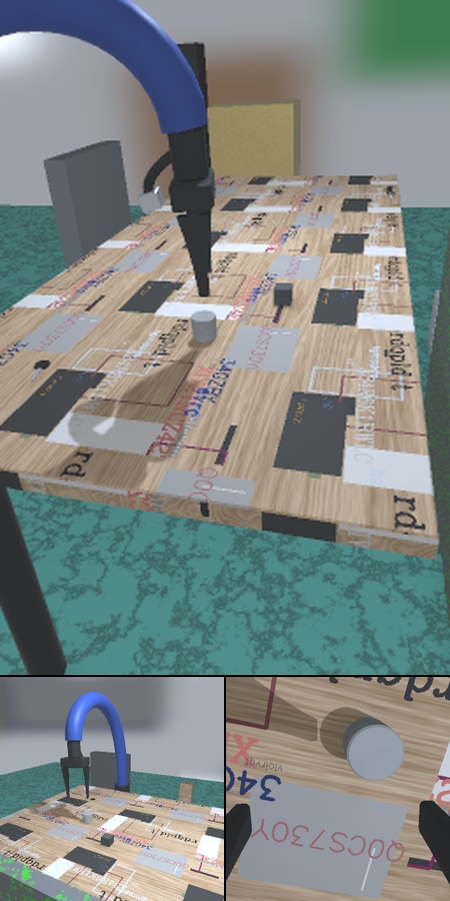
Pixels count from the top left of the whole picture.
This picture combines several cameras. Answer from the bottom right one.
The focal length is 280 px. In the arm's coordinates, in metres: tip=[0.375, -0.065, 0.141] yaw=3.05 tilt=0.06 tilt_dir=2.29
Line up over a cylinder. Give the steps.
Cylinder: at (372, 749)
Going straight down, the gripper lands at: (328, 756)
Gap right in the picture ≈ 0.028 m
Gap up in the picture ≈ 0.015 m
Picture right, in the arm's axes = (cos(yaw), sin(yaw)) = (cos(3.05), sin(3.05)) = (-0.996, 0.091)
Picture up, in the arm's axes = (-sin(yaw), cos(yaw)) = (-0.091, -0.996)
Move = gap right × picture right + gap up × picture up = 0.028 × (-0.996, 0.091) + 0.015 × (-0.091, -0.996) = (-0.029, -0.012) m
New position = tip + move = (0.375, -0.065) + (-0.029, -0.012) = (0.346, -0.077) m
Length of the move = √((-0.029)² + (-0.012)²) = 0.031 m
Lined up before the move (within 0.02 m)? 0.031 ≥ 0.02, so no
